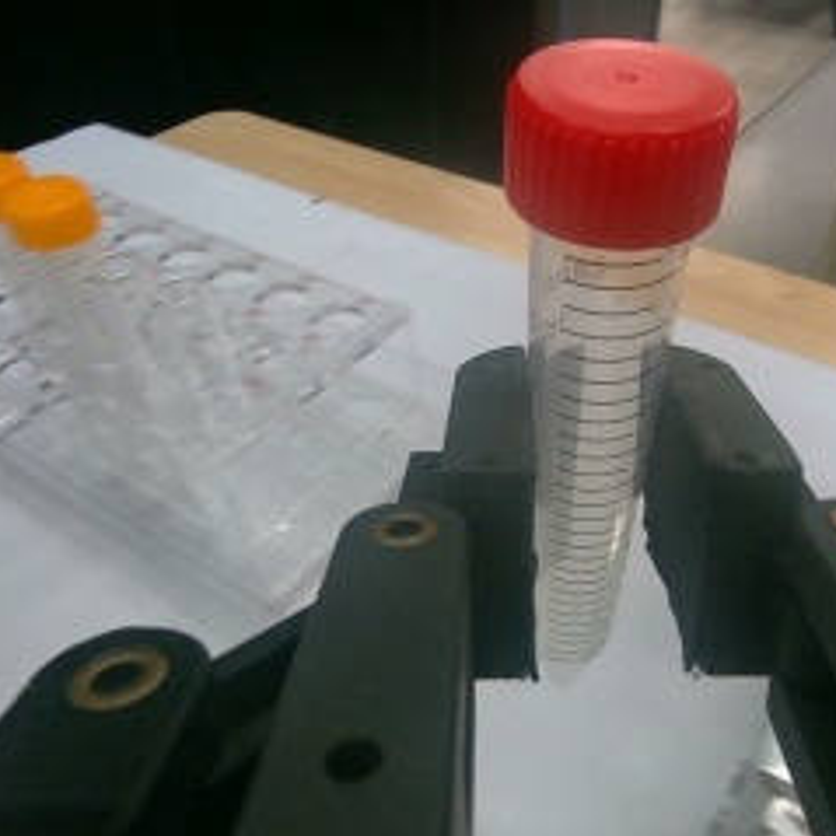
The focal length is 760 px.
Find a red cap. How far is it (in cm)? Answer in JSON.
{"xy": [620, 110], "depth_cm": 5.6}
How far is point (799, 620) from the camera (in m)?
0.075
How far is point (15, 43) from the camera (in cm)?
99.2
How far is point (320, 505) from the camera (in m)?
0.267
